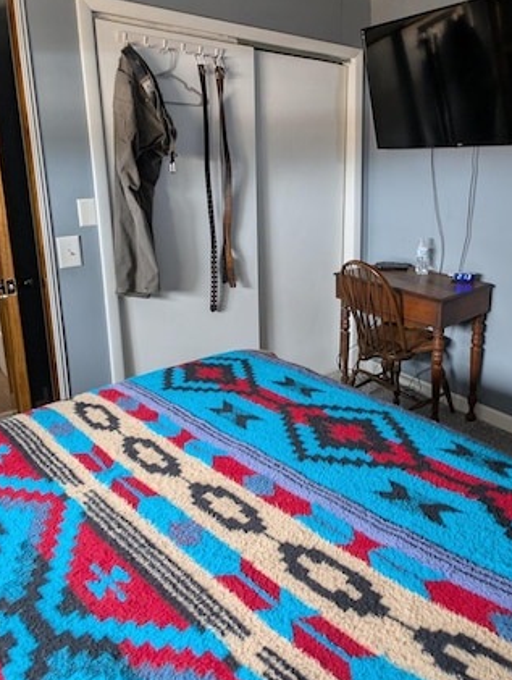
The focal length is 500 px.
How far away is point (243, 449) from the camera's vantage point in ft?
4.39

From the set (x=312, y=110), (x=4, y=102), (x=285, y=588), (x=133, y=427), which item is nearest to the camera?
(x=285, y=588)

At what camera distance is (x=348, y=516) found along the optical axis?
3.58 feet

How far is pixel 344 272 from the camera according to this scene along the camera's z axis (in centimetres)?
281

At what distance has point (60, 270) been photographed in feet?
7.46

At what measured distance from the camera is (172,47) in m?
2.29

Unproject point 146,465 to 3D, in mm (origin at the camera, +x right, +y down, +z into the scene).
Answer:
(-243, 281, 1319)

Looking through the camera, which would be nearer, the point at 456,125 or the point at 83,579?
the point at 83,579

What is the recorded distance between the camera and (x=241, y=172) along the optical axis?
8.83 feet

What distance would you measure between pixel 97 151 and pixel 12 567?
1.67 meters

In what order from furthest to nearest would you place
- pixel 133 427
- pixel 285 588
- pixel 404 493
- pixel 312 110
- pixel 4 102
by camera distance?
pixel 312 110 > pixel 4 102 > pixel 133 427 > pixel 404 493 > pixel 285 588

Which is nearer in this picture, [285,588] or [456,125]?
[285,588]

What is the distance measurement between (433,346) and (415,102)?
1.32 m

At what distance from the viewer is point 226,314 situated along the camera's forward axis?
286cm

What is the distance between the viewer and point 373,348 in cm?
270

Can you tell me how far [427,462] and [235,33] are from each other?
2.25m

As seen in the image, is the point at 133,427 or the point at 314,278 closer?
the point at 133,427

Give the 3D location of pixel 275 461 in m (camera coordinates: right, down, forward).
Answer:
(0.06, 0.28, 1.28)

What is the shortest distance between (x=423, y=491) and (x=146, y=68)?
2.04 m

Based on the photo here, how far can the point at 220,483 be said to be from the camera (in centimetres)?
123

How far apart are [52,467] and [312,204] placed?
2233 millimetres

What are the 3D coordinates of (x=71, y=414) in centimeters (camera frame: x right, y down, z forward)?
(-50, 19, 157)

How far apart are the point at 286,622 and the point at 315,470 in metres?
0.38
